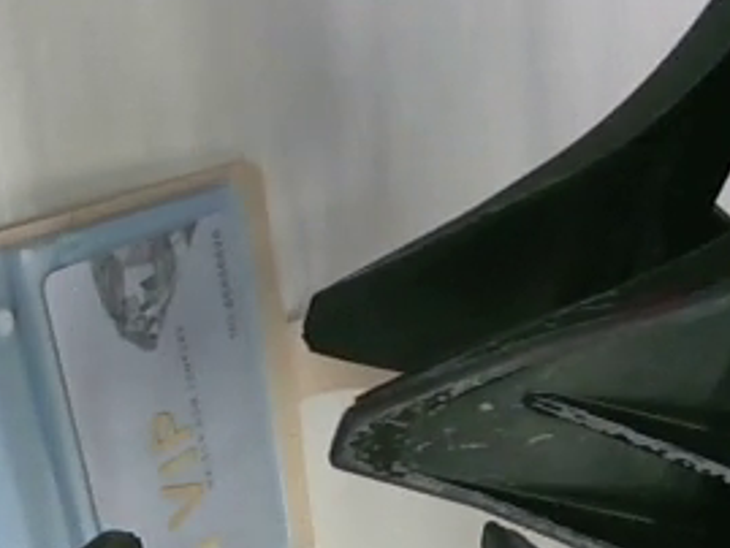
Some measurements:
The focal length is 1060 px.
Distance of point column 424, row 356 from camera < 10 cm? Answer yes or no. no
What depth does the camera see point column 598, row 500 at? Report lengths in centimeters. The camera is 19.4 cm from point column 598, row 500.
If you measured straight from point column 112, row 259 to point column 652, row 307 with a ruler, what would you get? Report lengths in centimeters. Somewhere around 10.5 cm.
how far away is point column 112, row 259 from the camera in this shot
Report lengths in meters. 0.213 m, roughly.
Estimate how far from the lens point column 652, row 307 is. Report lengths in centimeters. Estimated at 17.6 cm.
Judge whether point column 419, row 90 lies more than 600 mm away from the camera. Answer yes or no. no
